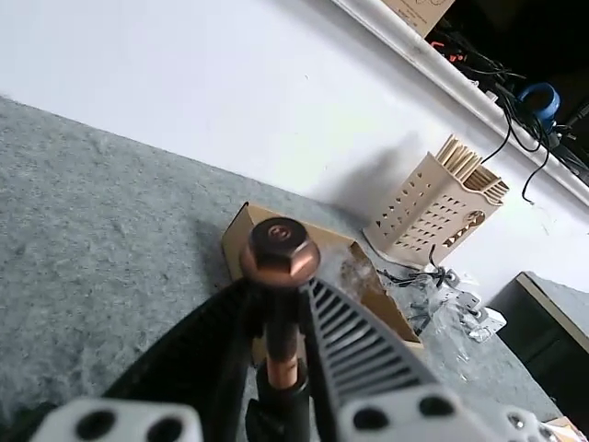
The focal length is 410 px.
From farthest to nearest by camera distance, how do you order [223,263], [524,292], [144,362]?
[524,292]
[223,263]
[144,362]

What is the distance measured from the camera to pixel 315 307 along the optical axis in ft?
0.363

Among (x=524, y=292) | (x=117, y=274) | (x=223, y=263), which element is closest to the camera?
(x=117, y=274)

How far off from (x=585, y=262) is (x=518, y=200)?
51.7cm

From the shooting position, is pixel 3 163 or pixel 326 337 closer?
pixel 326 337

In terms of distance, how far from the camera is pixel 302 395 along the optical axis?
5.24 inches

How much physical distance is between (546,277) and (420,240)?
27.39 inches

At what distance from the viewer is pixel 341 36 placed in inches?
19.14

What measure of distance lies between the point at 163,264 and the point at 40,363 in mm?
123

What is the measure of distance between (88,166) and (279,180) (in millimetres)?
266

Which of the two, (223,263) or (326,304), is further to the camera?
(223,263)

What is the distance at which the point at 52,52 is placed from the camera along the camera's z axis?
37.8 cm

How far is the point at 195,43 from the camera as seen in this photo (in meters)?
0.424

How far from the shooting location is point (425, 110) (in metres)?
0.613

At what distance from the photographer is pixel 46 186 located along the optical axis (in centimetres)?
32.5

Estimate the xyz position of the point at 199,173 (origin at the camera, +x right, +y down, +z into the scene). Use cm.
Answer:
(-11.1, -5.6, 48.6)

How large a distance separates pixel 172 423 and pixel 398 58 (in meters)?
0.547

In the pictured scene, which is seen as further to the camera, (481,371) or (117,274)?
(481,371)

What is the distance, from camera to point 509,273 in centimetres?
101.5

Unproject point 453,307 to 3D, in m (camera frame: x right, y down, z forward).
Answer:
(0.235, 0.127, 0.614)

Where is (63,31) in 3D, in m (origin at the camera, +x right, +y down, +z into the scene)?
(-0.206, -0.169, 0.371)

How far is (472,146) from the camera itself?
27.65 inches

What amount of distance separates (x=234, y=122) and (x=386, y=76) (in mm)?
212
